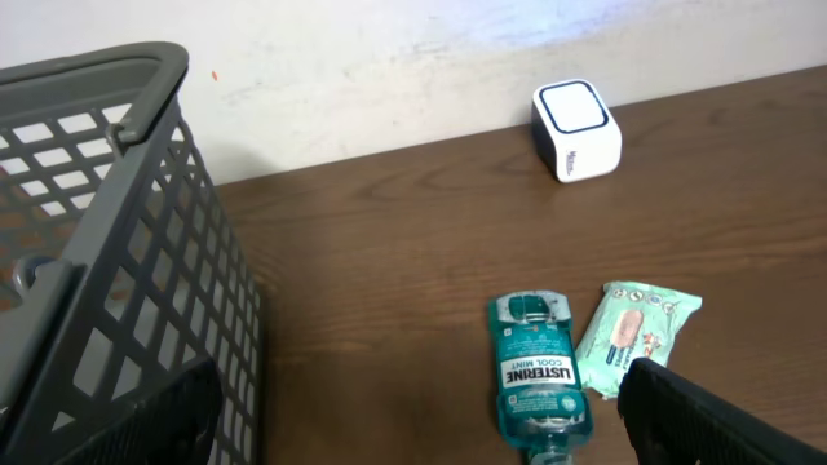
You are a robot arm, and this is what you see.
What's the approach-axis offset to the teal wipes packet near x=644, y=310 from the fingertips (m)? No need to be exact.
=> 0.23 metres
Which way is the teal wipes packet near x=644, y=310, left or right of the gripper jaws?
=> Right
